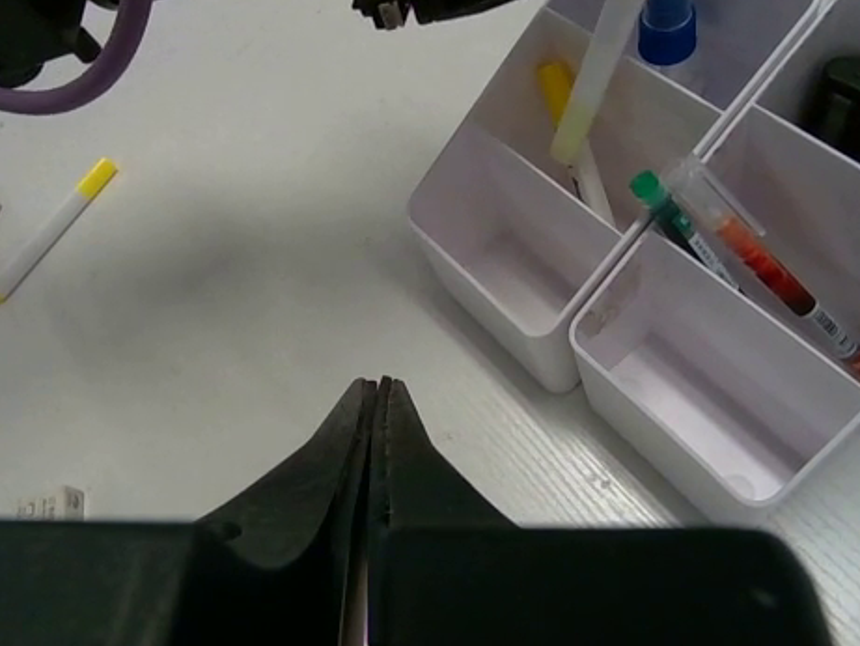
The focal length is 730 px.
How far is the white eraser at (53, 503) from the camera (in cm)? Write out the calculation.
Physical span ~ 3.4 cm
Endpoints: (17, 503), (83, 503)
Span in pixels = 83 - 17 = 66 px
Depth = focal length * physical span / span in pixels = 730 * 3.4 / 66 = 37.6 cm
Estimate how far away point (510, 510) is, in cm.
33.0
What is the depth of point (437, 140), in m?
0.44
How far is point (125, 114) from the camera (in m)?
0.54
